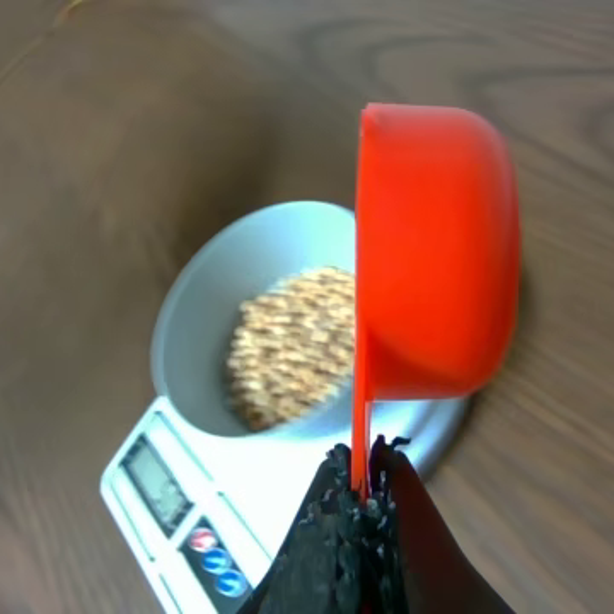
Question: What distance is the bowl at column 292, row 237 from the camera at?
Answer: About 28.9 centimetres.

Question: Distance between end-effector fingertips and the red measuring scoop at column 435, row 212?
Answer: About 5.3 centimetres.

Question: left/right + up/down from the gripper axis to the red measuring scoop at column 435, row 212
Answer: 1.5 centimetres to the right / 4.5 centimetres up.

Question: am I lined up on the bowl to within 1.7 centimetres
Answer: Nope.

